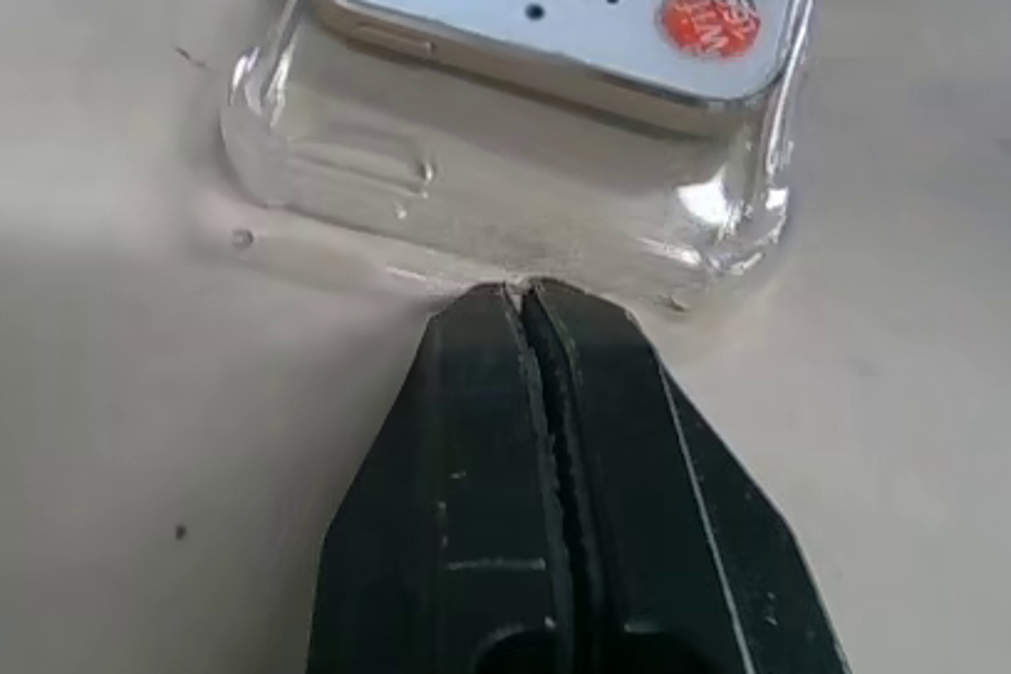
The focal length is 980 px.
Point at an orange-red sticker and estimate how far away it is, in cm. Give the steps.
Pixel: (709, 21)
Edges: (660, 7), (757, 36)
Apparent size = √((757 - 660)² + (36 - 7)²) = 101 px
Real size ≈ 1.1 cm
Depth = focal length · real size / apparent size = 980 · 1.1 / 101 = 10.7 cm
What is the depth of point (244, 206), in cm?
10.6
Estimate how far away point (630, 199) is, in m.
0.108
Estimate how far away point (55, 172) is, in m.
0.107
